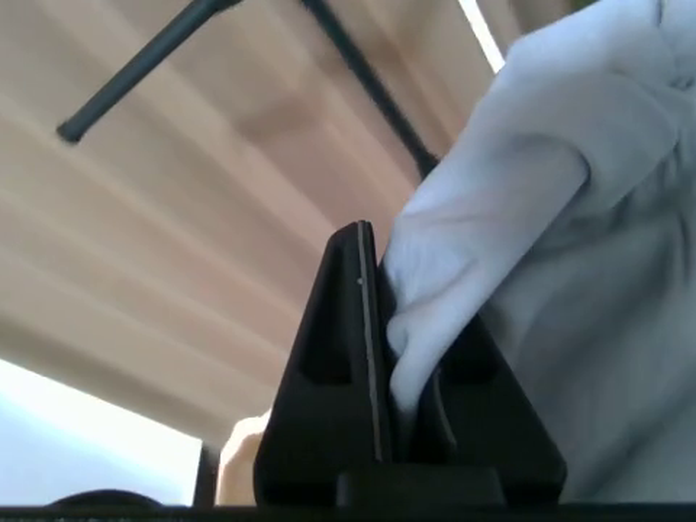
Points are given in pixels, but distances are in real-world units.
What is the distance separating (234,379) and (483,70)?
42.15 inches

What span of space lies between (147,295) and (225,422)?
73.1cm

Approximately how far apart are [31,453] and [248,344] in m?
0.651

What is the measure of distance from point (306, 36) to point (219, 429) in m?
1.414

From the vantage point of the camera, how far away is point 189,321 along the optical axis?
1145 millimetres

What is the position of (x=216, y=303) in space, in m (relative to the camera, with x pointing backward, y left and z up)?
(-1.105, 0.311, -0.101)

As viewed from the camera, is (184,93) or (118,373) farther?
(118,373)

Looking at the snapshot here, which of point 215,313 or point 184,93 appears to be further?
point 215,313

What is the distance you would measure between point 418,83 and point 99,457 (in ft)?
4.489

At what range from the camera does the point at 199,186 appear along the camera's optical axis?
33.26 inches

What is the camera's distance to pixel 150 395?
4.630 feet

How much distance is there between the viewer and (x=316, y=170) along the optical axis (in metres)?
0.838

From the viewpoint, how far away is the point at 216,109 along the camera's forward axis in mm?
734

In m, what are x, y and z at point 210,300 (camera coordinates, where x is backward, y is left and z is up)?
(-1.093, 0.322, -0.093)

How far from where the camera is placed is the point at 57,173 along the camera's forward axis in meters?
0.790

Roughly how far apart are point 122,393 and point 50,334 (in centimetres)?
33.6

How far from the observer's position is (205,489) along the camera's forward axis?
5.319 feet

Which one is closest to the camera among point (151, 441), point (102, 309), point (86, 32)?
point (86, 32)

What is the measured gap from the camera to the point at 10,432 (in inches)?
47.61

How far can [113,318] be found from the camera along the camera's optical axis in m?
1.110

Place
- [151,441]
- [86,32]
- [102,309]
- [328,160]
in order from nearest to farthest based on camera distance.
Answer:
[86,32]
[328,160]
[102,309]
[151,441]

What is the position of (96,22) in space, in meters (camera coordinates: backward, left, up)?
(-0.607, 0.331, 0.313)

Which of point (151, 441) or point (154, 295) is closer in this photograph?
point (154, 295)
